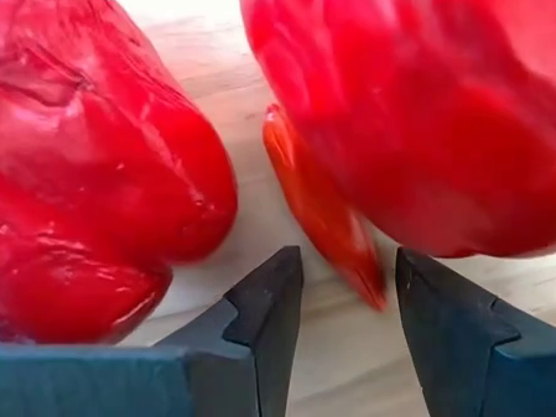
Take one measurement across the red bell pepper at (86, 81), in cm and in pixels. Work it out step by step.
Real size ≈ 3.3 cm
Endpoints: (18, 183), (129, 20)
Size in the image = √((129 − 18)² + (183 − 20)²) = 197 px
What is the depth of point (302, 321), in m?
0.110
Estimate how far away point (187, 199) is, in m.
0.071
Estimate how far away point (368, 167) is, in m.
0.066
